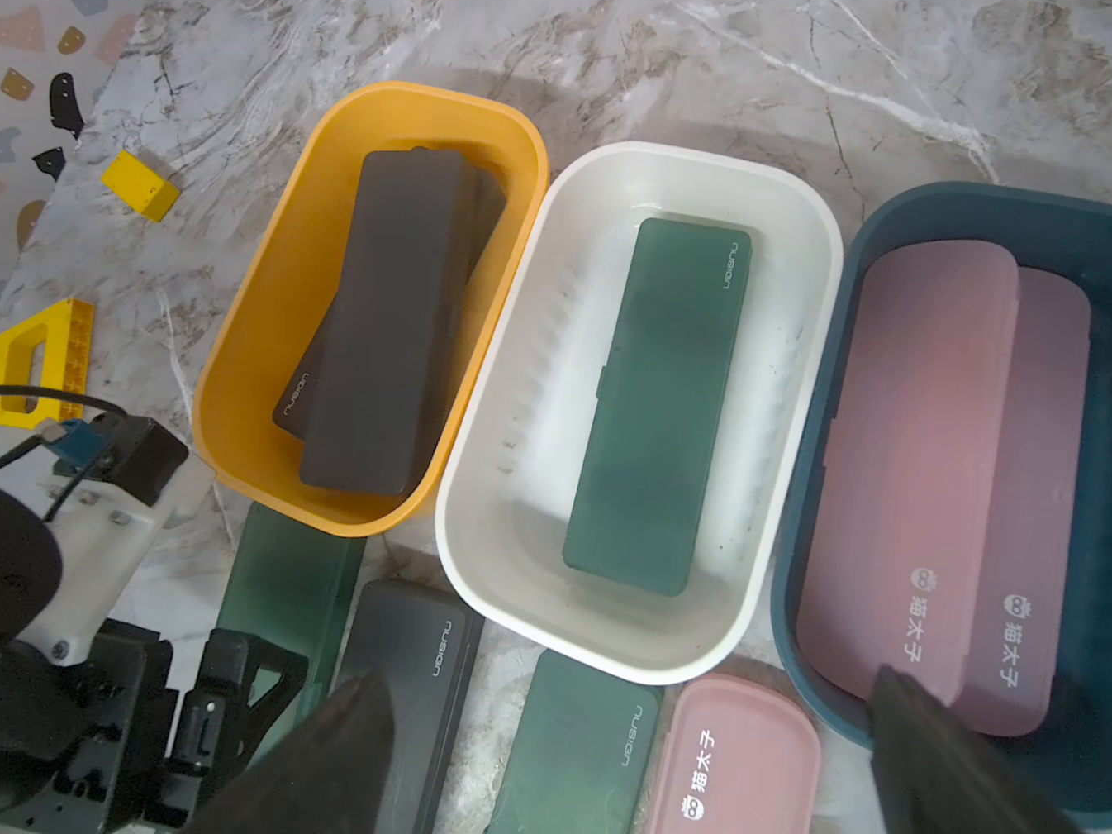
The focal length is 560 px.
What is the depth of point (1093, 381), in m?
0.293
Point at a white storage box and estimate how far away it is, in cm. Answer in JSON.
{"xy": [635, 633], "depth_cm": 27.9}
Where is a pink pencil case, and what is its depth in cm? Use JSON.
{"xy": [739, 760], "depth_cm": 27.6}
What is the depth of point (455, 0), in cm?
44.9
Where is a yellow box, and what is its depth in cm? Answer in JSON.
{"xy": [387, 116], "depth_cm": 36.5}
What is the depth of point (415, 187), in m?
0.338
